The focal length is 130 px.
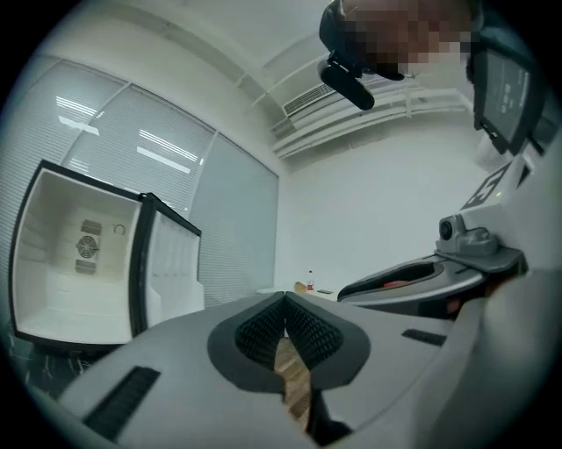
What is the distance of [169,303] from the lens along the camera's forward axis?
1.104 feet

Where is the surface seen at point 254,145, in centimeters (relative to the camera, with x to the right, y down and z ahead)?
(-39.1, -110.4, 163.5)

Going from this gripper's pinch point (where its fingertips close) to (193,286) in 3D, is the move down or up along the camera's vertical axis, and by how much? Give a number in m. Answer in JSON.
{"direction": "down", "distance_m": 0.235}

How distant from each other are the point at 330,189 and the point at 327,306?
1.799m

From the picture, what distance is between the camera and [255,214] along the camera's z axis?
152.2 cm

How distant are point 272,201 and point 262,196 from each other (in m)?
0.184

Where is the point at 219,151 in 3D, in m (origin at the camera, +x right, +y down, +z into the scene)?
(-0.666, -0.789, 1.224)

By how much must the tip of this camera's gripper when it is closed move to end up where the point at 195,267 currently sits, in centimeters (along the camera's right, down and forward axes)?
(-44.0, 15.4, 46.1)

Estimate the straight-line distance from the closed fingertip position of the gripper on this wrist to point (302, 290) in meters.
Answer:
1.262

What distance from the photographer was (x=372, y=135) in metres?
1.459

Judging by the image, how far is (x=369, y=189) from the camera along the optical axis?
137.6 centimetres

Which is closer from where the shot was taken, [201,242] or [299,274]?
[201,242]

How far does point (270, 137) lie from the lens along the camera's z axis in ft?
6.399

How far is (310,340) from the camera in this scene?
66 millimetres

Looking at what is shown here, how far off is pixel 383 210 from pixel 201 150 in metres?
1.963

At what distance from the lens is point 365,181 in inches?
55.87

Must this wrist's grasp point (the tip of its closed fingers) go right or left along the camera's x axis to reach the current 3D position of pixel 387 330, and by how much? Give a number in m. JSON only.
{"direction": "right", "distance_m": 0.045}

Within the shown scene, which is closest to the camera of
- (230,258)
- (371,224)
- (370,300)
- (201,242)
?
(370,300)

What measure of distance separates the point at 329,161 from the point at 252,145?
44.61 inches

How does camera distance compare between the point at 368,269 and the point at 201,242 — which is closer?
the point at 201,242

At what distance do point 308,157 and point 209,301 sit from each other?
2362 millimetres

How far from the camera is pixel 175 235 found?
0.427m

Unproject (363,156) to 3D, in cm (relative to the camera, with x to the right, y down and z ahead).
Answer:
(107.5, -92.5, 150.0)

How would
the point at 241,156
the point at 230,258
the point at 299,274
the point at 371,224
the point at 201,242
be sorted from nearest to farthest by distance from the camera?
the point at 201,242 → the point at 230,258 → the point at 371,224 → the point at 241,156 → the point at 299,274

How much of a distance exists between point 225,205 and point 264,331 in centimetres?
129.0

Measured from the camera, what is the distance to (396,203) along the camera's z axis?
1.162m
